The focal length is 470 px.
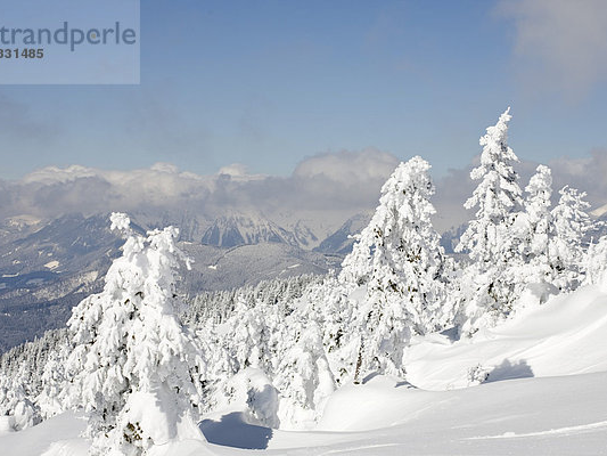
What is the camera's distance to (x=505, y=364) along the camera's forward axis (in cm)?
2253

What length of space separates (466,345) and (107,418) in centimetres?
2202

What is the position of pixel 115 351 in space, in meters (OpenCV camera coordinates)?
(-5.68, 3.74, 14.33)

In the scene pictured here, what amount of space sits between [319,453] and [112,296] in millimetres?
8506

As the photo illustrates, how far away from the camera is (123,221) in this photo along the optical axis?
14.8 meters

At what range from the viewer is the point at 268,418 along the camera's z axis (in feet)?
93.9

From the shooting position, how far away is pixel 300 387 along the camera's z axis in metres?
29.2

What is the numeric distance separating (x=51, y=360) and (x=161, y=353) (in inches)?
2658

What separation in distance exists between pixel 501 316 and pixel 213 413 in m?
19.6

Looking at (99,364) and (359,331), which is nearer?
(99,364)

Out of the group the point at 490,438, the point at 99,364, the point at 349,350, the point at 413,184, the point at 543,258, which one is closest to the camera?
the point at 490,438

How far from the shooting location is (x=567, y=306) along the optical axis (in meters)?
26.0

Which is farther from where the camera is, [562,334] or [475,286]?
[475,286]

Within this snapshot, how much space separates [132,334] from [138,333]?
0.26 meters

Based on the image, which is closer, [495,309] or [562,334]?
[562,334]

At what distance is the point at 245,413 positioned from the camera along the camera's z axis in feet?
82.7

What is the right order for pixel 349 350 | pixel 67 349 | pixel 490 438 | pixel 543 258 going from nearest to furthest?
pixel 490 438 < pixel 349 350 < pixel 543 258 < pixel 67 349

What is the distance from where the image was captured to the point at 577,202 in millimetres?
35412

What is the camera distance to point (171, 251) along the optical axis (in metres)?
14.7

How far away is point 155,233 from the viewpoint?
1477cm

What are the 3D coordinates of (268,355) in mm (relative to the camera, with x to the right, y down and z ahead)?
(-3498, 12614, 46893)

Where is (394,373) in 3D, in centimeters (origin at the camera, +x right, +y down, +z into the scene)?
(429, 683, 2213)

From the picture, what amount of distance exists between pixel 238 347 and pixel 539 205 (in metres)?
29.2
